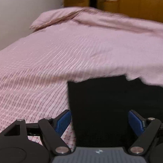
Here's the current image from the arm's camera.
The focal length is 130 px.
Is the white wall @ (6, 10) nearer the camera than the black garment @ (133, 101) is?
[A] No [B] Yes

[A]

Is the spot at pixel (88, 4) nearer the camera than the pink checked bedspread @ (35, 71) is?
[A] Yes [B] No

[B]

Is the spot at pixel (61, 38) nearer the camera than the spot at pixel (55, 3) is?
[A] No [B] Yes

[B]

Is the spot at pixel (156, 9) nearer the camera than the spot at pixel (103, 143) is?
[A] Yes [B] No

[B]

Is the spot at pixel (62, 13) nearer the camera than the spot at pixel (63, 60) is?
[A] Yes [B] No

[B]

